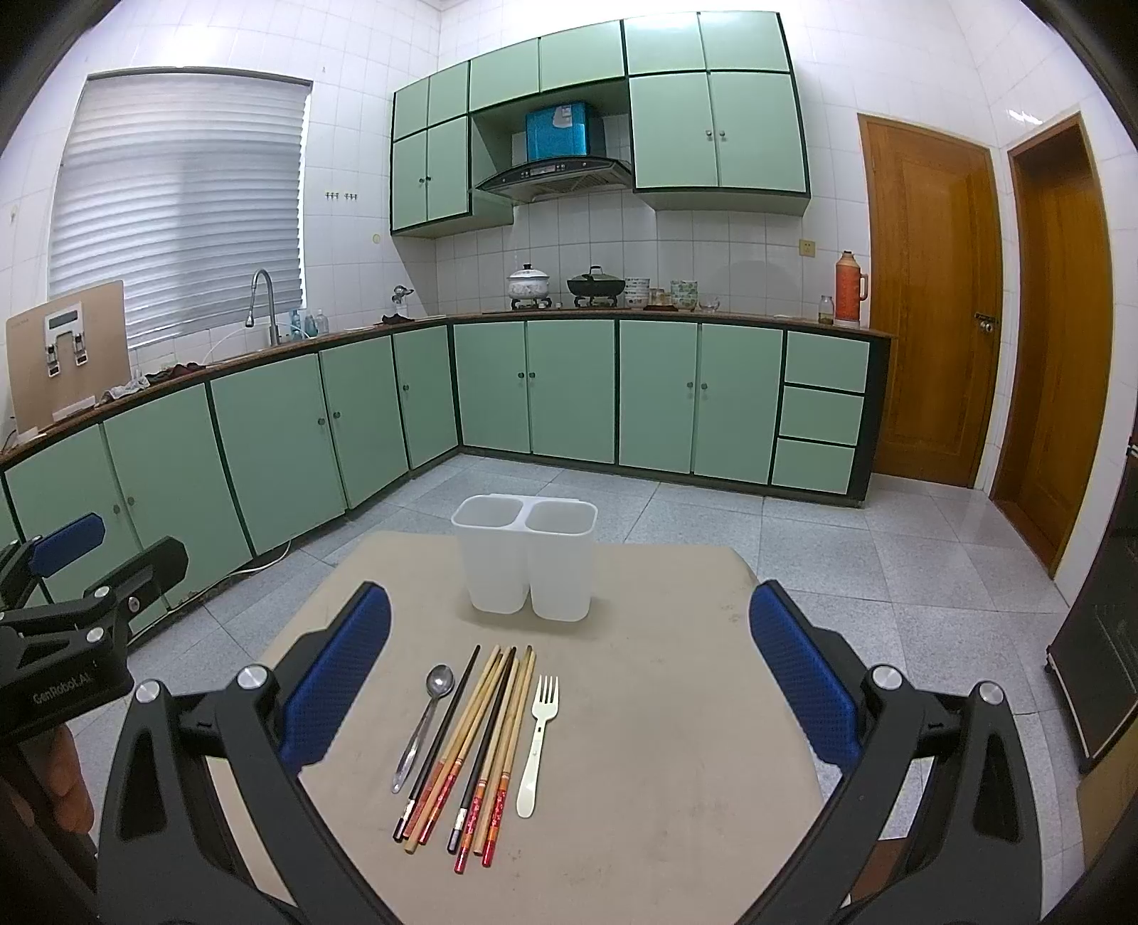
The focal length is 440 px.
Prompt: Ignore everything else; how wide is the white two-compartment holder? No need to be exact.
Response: approx. 142 mm

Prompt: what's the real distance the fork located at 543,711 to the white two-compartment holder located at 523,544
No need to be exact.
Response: approx. 170 mm

